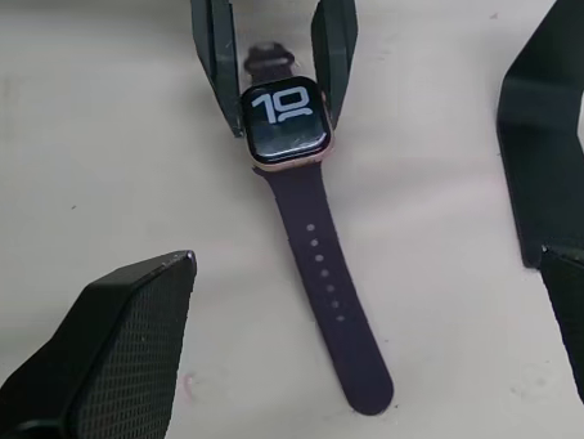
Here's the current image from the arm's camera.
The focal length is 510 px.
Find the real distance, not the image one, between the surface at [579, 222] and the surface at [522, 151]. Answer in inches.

1.9 in

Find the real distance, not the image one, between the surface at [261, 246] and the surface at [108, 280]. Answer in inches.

5.4 in

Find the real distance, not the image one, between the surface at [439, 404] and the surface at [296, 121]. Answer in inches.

4.9 in

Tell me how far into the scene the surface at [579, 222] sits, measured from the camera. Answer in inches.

9.9 in

